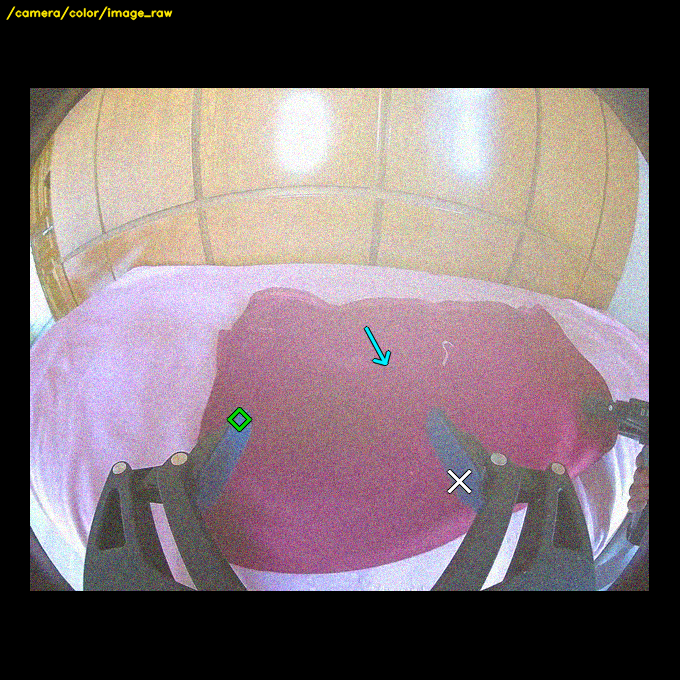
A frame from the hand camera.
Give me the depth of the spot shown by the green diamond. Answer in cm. 10.4 cm
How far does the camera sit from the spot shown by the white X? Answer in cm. 7.4 cm
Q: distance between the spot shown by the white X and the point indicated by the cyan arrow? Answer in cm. 13.5 cm
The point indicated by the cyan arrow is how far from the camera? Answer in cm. 20.4 cm
